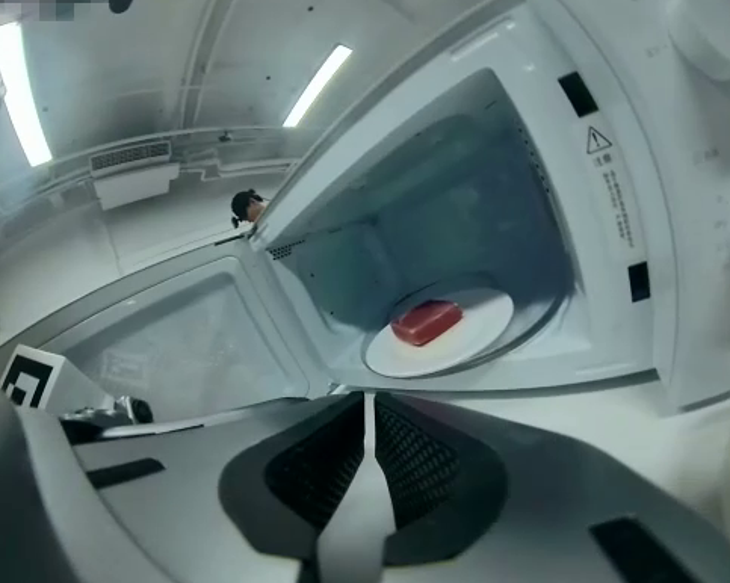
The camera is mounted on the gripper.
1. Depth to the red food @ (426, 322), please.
20.8 centimeters
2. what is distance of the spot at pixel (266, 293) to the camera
26.5 centimeters
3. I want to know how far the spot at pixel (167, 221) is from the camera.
233.4 centimeters
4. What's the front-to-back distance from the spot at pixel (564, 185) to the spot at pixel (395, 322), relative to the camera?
16.5 centimeters
